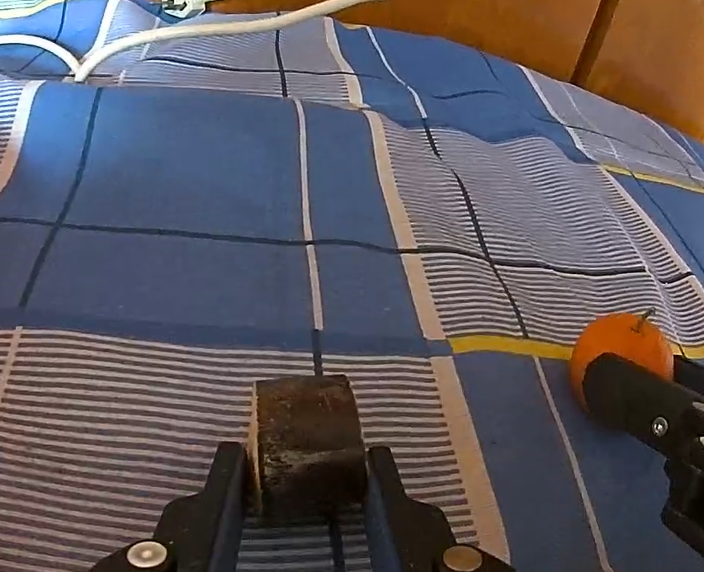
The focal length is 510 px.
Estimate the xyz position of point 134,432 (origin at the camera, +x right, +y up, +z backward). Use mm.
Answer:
(-56, -37, -118)

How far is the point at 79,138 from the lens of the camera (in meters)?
0.195

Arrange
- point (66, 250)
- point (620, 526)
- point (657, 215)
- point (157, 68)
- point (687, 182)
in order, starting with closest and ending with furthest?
point (620, 526) → point (66, 250) → point (157, 68) → point (657, 215) → point (687, 182)

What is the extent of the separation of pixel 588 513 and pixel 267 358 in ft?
0.356

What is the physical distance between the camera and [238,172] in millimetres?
205

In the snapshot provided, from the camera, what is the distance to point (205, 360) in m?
0.140

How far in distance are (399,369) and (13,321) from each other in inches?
4.79

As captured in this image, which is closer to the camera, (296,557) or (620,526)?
(296,557)

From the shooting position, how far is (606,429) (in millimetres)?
155

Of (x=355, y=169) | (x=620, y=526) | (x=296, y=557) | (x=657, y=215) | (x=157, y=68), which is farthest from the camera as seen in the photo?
(x=657, y=215)

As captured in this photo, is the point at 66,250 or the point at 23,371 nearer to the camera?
the point at 23,371

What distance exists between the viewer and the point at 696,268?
10.03 inches

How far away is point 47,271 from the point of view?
0.148 meters

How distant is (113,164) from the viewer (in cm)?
19.2

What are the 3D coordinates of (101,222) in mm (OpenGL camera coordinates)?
(-91, 25, -169)

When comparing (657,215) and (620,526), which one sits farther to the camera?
(657,215)

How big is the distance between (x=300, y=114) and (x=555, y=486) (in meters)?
0.198

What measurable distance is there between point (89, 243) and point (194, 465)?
0.302 feet

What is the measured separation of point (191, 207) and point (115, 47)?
0.323 ft

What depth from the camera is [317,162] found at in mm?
222

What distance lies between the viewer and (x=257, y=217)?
0.190 meters

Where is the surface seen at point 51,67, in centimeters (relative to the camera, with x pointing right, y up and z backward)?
(-18.3, 14.3, -25.7)

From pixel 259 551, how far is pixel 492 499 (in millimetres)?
65
